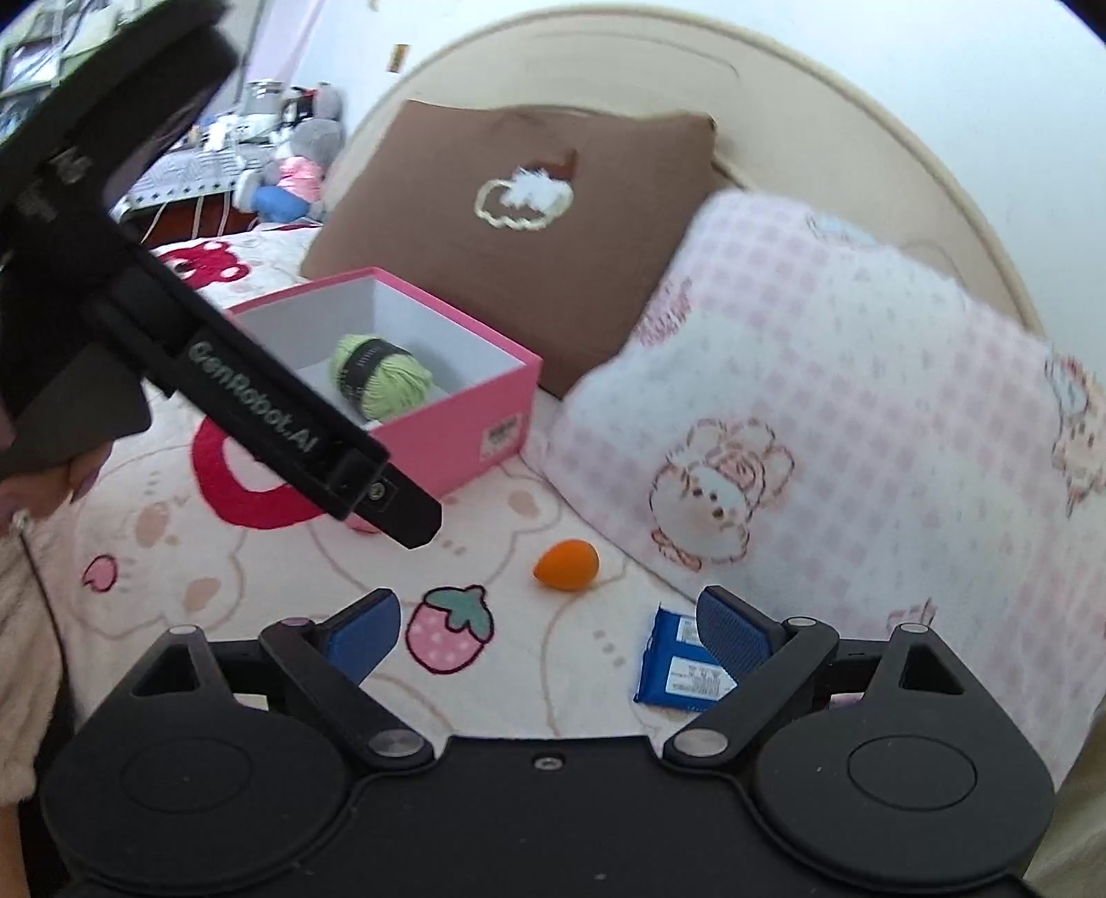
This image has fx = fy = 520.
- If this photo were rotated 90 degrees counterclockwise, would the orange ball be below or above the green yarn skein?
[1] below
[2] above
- [2]
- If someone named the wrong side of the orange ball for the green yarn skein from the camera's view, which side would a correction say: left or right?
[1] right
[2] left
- [2]
